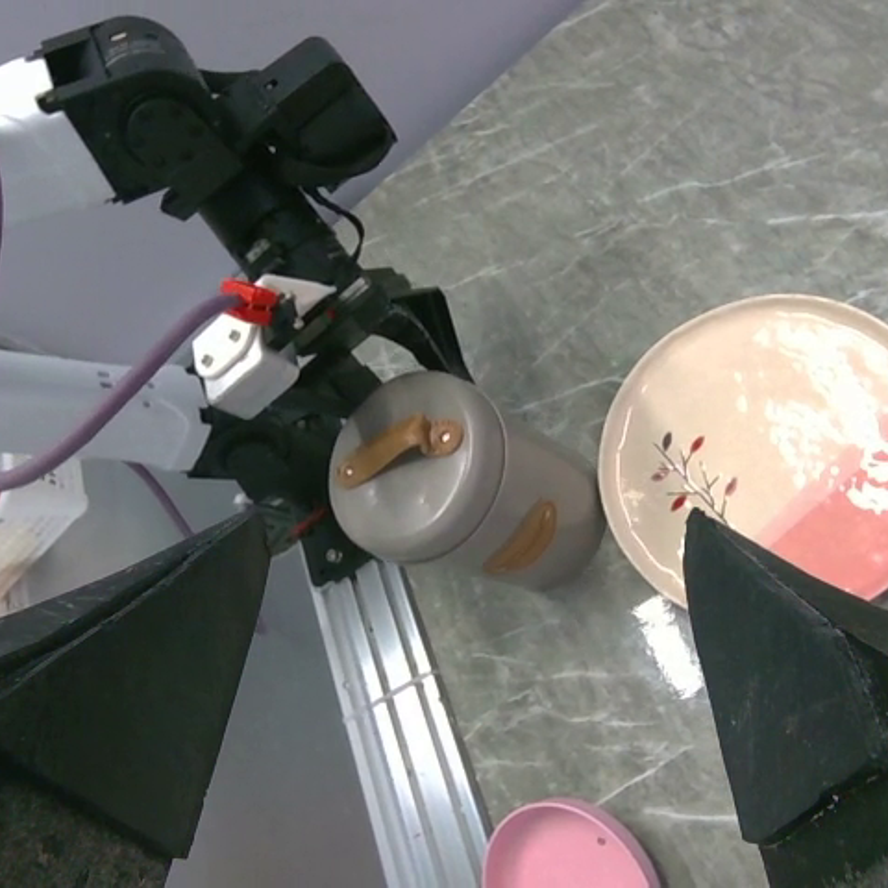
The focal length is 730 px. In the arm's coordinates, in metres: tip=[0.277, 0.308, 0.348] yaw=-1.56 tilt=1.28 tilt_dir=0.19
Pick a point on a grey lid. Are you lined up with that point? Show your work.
Grey lid: at (406, 517)
Where the gripper would land if lowered vertically: (790, 649)
Offset right in the image ≈ -0.153 m
Offset up in the image ≈ 0.062 m
Image right, in the arm's axes = (cos(yaw), sin(yaw)) = (cos(-1.56), sin(-1.56)) = (0.011, -1.000)
Image up, in the arm's axes = (-sin(yaw), cos(yaw)) = (1.000, 0.011)
Move = offset right · image right + offset up · image up = -0.153 · (0.011, -1.000) + 0.062 · (1.000, 0.011) = (0.060, 0.154) m
Target = tip + move = (0.277, 0.308) + (0.060, 0.154) = (0.337, 0.462) m
Distance to move = √(0.060² + 0.154²) = 0.165 m
Lined up (within 0.02 m)? 0.165 ≥ 0.02, so no
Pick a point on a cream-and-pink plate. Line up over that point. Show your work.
Cream-and-pink plate: at (789, 417)
Where the gripper would land if lowered vertically: (790, 649)
Offset right in the image ≈ 0.017 m
Offset up in the image ≈ 0.137 m
Image right, in the arm's axes = (cos(yaw), sin(yaw)) = (cos(-1.56), sin(-1.56)) = (0.011, -1.000)
Image up, in the arm's axes = (-sin(yaw), cos(yaw)) = (1.000, 0.011)
Move = offset right · image right + offset up · image up = 0.017 · (0.011, -1.000) + 0.137 · (1.000, 0.011) = (0.137, -0.015) m
Target = tip + move = (0.277, 0.308) + (0.137, -0.015) = (0.414, 0.293) m
Distance to move = √(0.137² + (-0.015)²) = 0.138 m
Already lined up (within 0.02 m)? 0.138 ≥ 0.02, so no
